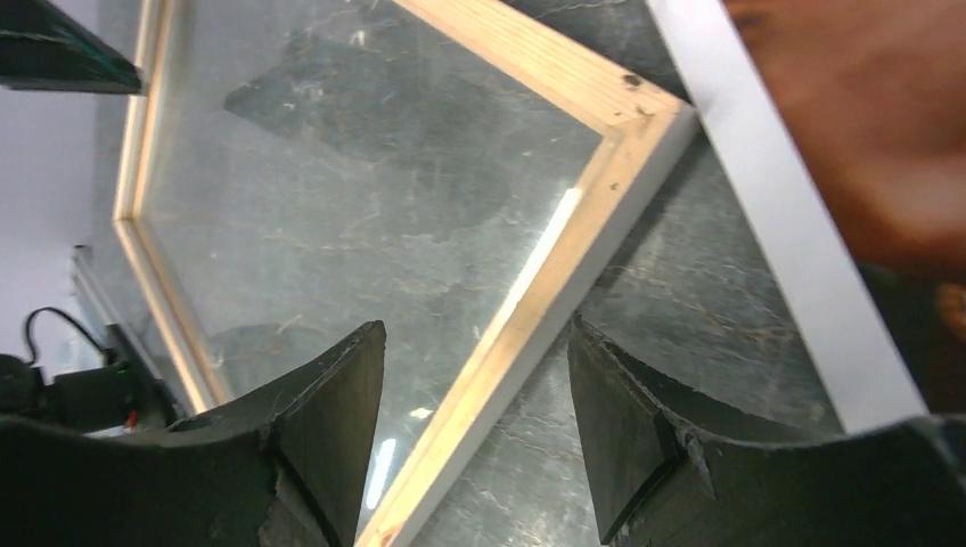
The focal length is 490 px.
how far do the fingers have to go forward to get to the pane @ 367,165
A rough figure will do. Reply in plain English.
Roughly 12 cm ahead of the tips.
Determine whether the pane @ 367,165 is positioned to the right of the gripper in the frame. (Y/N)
N
